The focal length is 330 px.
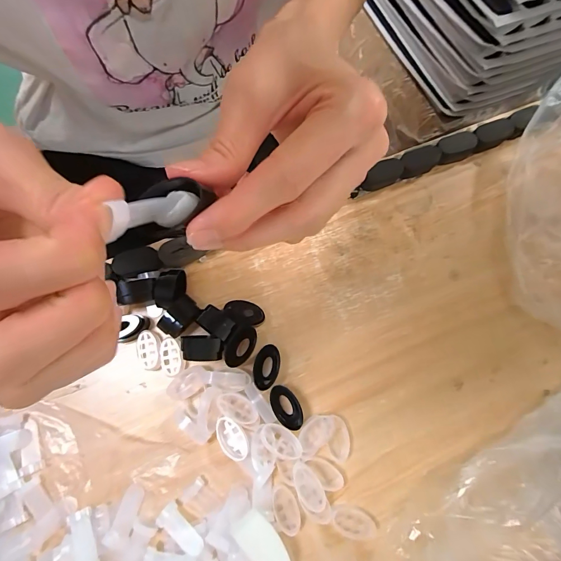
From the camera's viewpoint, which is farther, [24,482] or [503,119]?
[503,119]

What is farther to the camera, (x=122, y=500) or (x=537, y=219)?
(x=537, y=219)

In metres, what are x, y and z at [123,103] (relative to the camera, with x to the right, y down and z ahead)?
(-0.118, -0.133, 0.248)

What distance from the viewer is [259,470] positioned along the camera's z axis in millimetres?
245

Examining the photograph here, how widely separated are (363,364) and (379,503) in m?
0.101

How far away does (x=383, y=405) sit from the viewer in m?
0.268

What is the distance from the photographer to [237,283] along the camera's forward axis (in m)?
0.290

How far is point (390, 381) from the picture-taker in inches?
10.71

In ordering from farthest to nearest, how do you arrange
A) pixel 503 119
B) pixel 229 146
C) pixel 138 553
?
pixel 503 119, pixel 138 553, pixel 229 146

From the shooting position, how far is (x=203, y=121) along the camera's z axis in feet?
1.036

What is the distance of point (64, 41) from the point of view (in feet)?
0.632

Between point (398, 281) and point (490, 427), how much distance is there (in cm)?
13.3

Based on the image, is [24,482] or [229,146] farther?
[24,482]

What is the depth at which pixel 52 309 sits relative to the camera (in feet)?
0.322

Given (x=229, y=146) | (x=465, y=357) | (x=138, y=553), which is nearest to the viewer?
(x=229, y=146)

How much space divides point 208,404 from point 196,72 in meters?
0.246

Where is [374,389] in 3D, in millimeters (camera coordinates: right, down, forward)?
(77, 90, 271)

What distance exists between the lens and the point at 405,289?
29.1cm

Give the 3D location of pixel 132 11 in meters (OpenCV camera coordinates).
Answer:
(-0.083, -0.151, 0.184)

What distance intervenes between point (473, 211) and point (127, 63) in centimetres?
30.4

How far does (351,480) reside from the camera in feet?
0.828

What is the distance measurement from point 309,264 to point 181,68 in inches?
6.88

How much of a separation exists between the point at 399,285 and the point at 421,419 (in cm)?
11.1
